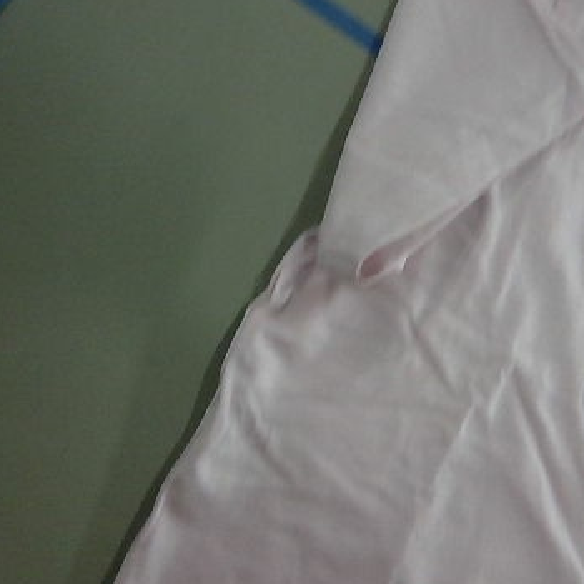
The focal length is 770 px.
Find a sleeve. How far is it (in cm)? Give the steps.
Position in the image: (478, 82)
Edges: (378, 60), (562, 132)
Span in the image = √((562 − 378)² + (132 − 60)²) = 198 px
Physical span ≈ 9.7 cm
Distance = focal length × physical span / span in the image = 770 × 9.7 / 198 = 37.7 cm
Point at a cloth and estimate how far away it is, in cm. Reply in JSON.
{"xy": [541, 406], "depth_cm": 33.5}
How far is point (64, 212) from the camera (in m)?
0.31
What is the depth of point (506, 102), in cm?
37.4
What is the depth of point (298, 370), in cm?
31.3
